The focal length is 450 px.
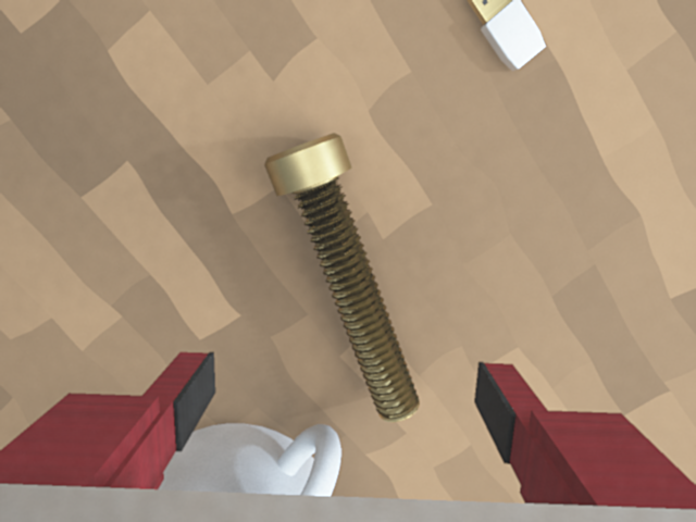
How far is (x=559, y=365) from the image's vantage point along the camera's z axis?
215 millimetres

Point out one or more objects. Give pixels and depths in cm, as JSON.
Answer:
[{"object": "bolt", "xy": [347, 269], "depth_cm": 17.6}, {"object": "plug", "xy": [509, 30], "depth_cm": 16.9}]

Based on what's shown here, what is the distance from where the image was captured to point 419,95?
0.18 meters

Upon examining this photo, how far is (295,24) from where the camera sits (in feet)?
0.57

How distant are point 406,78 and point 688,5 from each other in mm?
112

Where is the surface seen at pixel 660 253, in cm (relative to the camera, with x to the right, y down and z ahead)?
(13.9, -0.3, 20.1)

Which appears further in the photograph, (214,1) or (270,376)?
(270,376)

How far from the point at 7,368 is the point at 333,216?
170 millimetres

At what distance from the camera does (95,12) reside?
172 millimetres

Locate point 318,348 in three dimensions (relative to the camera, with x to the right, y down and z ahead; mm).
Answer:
(-14, 41, 210)

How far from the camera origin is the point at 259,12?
0.567 ft

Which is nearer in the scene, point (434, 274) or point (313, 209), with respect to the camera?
point (313, 209)

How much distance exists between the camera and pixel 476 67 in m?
0.18

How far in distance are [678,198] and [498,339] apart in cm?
9.7

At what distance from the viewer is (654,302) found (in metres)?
0.21

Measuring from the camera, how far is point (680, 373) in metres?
0.22

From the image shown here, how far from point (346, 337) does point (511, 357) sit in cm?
7.8
